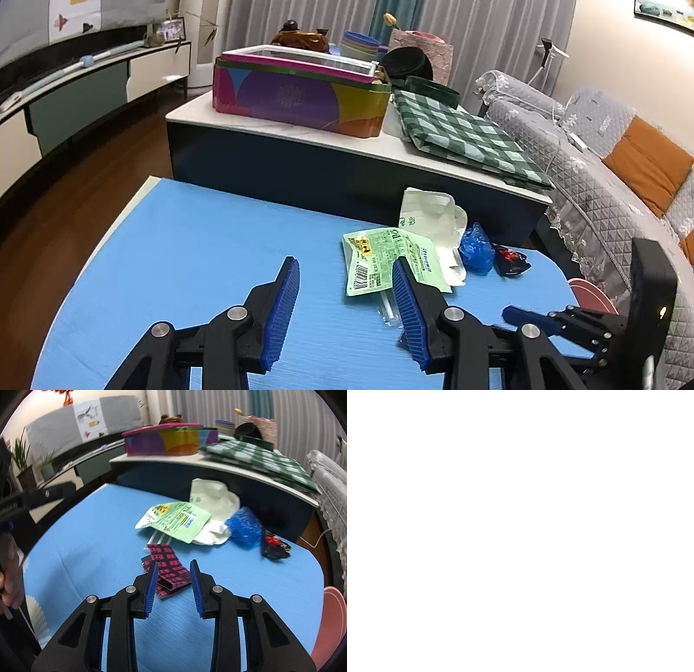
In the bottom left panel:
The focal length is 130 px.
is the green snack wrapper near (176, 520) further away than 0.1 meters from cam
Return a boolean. true
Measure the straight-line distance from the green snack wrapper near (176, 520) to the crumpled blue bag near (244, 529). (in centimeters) about 11.3 centimeters
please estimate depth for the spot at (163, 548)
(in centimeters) about 19.8 centimeters
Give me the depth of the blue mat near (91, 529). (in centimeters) about 28.0 centimeters
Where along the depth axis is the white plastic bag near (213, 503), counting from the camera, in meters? about 0.246 meters
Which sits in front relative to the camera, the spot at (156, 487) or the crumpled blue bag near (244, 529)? the crumpled blue bag near (244, 529)
